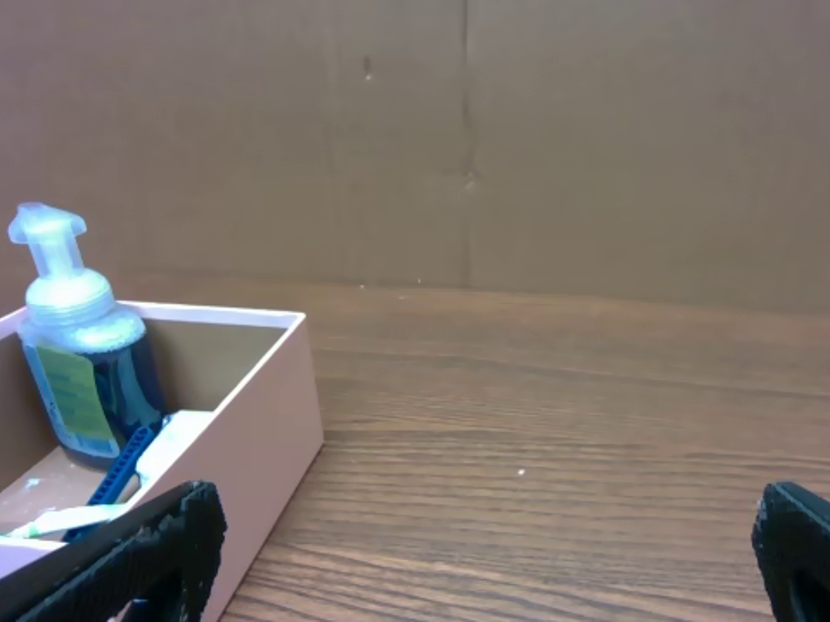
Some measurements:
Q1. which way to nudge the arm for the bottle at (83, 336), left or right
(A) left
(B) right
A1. A

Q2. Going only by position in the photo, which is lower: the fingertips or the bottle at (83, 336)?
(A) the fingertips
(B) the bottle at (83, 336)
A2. A

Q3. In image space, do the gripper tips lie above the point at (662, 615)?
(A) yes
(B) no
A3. A

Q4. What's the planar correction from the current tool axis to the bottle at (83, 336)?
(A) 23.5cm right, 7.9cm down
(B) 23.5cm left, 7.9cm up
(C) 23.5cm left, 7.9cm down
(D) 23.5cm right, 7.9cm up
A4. C

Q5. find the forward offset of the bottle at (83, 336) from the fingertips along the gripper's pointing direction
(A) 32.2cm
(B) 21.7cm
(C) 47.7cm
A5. B

